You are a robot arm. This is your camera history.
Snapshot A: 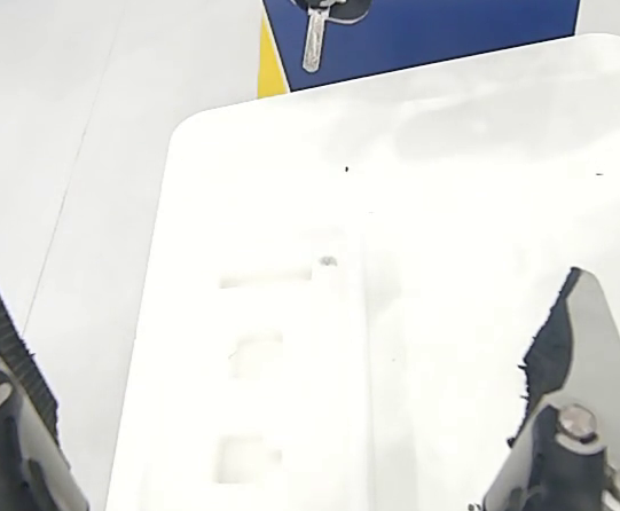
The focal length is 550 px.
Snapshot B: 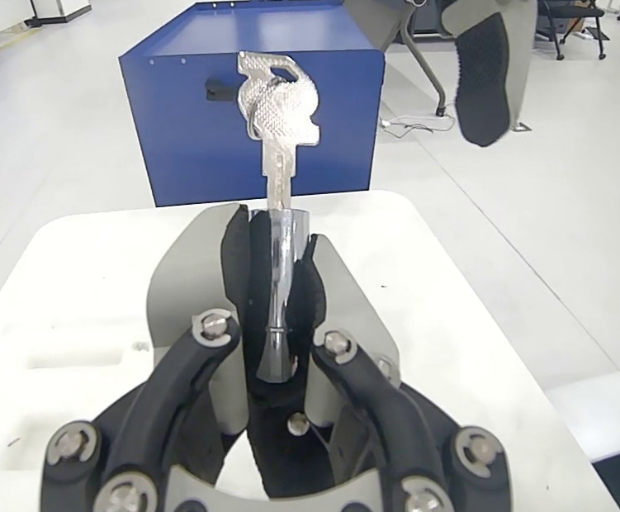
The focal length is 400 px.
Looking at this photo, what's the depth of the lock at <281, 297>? 11.4 cm
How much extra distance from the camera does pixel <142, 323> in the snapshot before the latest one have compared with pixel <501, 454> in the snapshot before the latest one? 10.5 cm
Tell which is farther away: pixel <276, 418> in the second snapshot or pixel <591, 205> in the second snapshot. pixel <591, 205> in the second snapshot
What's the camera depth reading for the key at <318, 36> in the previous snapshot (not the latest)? 26.3 cm
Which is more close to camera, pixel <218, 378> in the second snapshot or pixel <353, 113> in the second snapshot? pixel <218, 378> in the second snapshot
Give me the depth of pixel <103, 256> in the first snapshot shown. 147.1 cm
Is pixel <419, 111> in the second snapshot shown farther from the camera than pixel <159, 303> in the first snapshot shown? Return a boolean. true
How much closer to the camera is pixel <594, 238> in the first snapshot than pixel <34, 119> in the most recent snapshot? 190.8 cm
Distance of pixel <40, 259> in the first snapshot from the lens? 151.5 cm
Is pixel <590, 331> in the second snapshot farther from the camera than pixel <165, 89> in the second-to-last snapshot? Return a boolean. false
